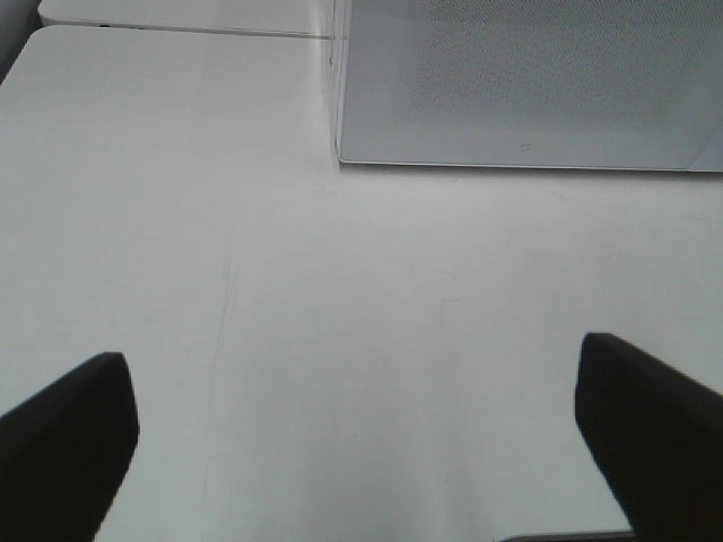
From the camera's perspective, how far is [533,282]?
46.4 centimetres

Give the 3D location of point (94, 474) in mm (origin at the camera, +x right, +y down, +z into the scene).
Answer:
(-49, 42, 103)

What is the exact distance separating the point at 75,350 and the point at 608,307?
404mm

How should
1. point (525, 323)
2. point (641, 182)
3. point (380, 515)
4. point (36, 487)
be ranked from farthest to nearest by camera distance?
point (641, 182), point (525, 323), point (380, 515), point (36, 487)

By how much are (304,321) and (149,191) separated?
0.633 feet

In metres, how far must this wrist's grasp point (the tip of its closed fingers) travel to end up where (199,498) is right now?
0.262

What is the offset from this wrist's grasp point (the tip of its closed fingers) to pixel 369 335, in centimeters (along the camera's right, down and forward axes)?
(0.8, 3.5, 29.7)

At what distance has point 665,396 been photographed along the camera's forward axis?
91mm

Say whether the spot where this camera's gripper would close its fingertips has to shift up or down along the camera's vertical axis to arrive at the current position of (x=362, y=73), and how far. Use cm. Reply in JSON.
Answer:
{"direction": "up", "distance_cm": 17.0}

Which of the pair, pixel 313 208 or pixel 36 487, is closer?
pixel 36 487

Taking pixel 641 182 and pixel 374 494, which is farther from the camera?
pixel 641 182

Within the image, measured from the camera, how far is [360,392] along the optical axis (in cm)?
38.7

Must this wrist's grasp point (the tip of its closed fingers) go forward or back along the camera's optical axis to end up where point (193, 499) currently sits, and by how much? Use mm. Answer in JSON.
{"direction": "forward", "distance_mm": 213}

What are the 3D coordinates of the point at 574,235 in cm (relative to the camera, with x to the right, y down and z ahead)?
(19.3, -1.0, 50.3)

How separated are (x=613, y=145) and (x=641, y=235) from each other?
89mm

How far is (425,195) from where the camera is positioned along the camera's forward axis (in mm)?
521

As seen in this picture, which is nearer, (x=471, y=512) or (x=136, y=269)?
(x=471, y=512)

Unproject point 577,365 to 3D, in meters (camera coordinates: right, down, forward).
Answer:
(0.162, 0.088, 0.416)

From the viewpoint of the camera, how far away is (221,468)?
13.64 inches

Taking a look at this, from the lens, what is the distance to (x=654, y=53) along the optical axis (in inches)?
18.04

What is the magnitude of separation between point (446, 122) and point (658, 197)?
227mm

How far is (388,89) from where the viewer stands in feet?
1.526

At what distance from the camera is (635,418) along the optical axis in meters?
0.100

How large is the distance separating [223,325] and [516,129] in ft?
1.016

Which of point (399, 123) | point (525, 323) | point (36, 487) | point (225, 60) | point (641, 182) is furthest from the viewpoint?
point (225, 60)

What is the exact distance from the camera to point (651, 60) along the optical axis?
46.3 cm

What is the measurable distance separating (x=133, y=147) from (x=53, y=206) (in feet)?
0.305
